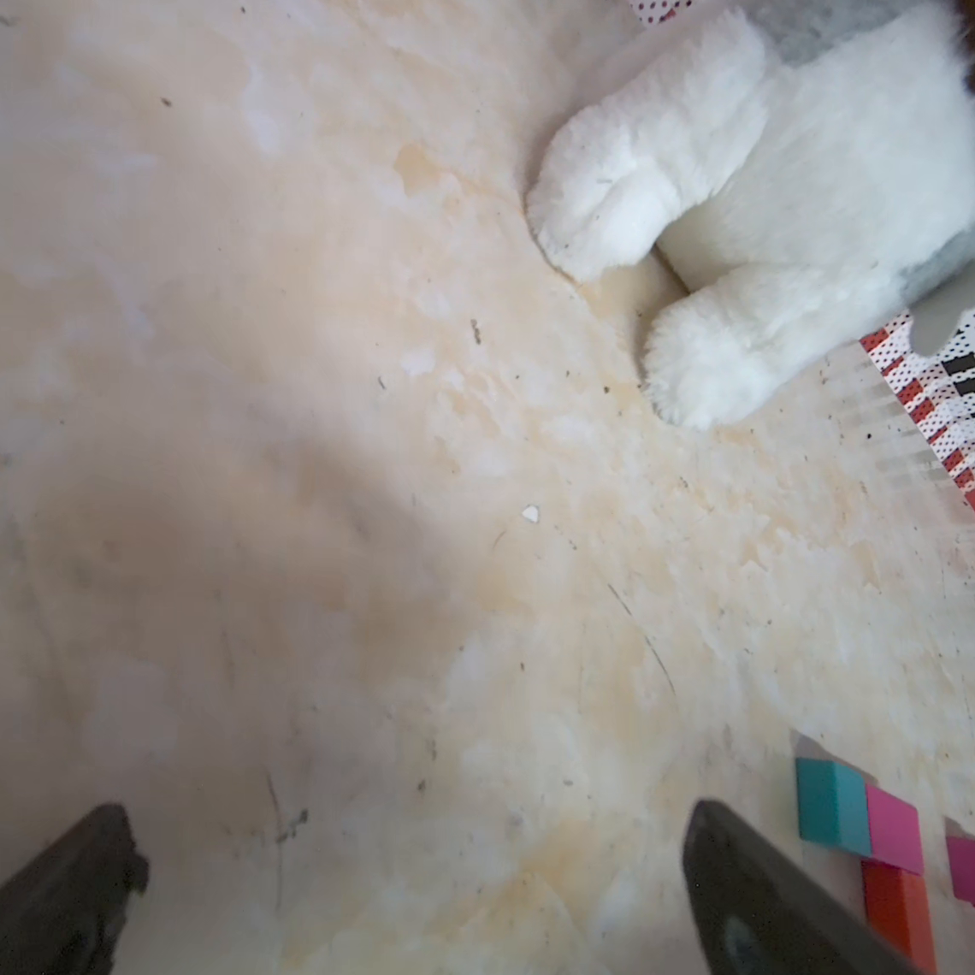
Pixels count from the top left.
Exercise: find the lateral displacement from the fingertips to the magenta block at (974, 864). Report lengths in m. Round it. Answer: 0.32 m to the right
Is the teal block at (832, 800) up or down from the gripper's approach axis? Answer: down
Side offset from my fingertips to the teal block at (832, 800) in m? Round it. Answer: 0.17 m to the right
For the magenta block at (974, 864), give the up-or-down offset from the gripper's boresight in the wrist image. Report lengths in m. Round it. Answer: 0.22 m down
